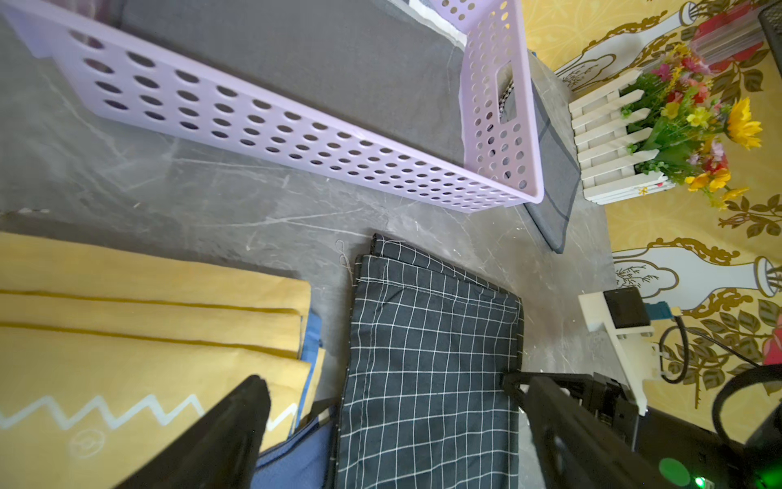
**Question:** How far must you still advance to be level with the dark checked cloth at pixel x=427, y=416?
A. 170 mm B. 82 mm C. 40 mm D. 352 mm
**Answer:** B. 82 mm

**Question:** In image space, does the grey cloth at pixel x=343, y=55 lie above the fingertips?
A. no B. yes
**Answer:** B. yes

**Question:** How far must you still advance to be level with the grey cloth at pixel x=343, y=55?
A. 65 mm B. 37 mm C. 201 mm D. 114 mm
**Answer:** C. 201 mm

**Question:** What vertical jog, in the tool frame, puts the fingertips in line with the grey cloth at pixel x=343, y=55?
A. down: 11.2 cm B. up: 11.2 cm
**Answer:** B. up: 11.2 cm

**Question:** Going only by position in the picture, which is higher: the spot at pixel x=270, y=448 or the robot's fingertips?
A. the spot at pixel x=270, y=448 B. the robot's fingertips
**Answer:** B. the robot's fingertips

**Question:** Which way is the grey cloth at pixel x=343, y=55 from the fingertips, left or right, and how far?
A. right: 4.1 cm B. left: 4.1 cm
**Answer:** B. left: 4.1 cm

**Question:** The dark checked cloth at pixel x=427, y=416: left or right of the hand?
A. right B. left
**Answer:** A. right

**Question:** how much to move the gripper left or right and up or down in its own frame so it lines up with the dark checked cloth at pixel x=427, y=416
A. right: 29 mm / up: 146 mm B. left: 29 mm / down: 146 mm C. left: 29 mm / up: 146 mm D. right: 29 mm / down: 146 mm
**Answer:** D. right: 29 mm / down: 146 mm

